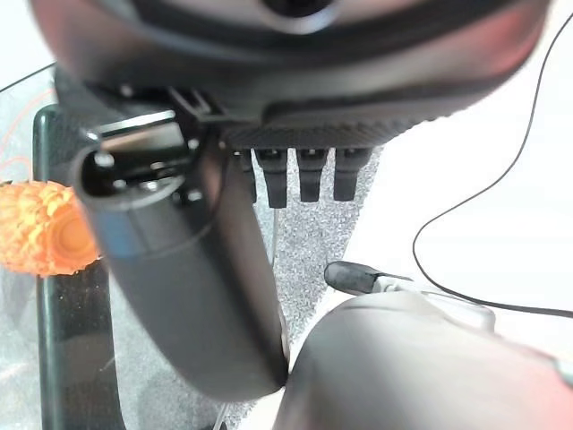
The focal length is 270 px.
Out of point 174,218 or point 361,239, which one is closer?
point 174,218

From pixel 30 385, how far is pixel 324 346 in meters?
0.373

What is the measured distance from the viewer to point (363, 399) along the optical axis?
9.3 centimetres

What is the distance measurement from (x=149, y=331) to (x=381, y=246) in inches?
22.36

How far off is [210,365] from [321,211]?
0.555m

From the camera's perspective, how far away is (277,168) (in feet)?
0.442

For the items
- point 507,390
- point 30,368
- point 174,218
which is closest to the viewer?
point 174,218

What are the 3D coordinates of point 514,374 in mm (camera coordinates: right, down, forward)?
(92, 60, 106)

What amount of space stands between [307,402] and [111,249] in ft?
0.299

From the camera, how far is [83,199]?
0.143 ft

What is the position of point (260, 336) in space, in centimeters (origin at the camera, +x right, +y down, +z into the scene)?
(-0.6, 2.9, 6.9)

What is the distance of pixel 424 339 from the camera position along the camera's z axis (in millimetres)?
119

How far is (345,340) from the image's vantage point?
0.118 m

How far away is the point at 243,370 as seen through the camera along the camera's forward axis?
0.238 ft

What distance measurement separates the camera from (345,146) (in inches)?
3.24

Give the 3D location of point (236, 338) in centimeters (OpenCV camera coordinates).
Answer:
(-1.2, 2.8, 6.5)

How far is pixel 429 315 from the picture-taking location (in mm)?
141

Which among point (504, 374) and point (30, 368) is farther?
point (30, 368)

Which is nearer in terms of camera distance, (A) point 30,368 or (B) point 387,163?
(A) point 30,368

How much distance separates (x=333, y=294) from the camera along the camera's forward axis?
59.5 cm

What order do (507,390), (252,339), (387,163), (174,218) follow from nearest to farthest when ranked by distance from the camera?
(174,218) → (252,339) → (507,390) → (387,163)

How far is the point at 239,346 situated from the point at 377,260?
552 millimetres
